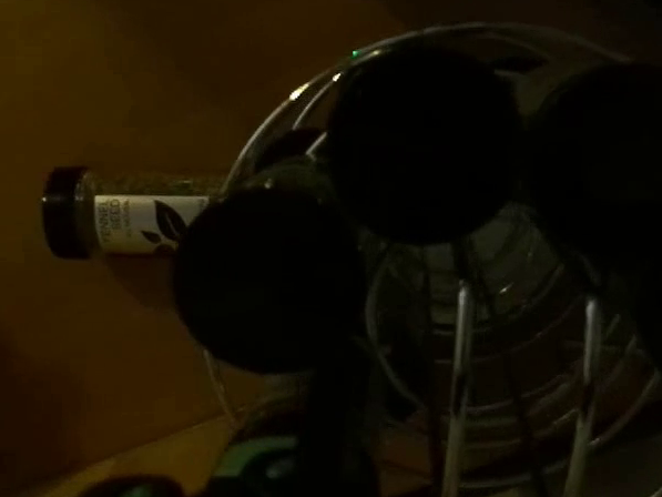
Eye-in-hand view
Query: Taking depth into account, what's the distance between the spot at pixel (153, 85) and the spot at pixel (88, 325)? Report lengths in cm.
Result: 13.2 cm
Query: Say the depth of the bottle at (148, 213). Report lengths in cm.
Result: 39.0 cm
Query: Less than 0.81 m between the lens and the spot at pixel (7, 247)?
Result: Yes
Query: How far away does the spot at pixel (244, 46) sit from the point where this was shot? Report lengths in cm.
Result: 41.0 cm
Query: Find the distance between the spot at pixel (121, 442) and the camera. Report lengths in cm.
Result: 46.6 cm
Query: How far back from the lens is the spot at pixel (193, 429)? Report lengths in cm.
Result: 45.6 cm
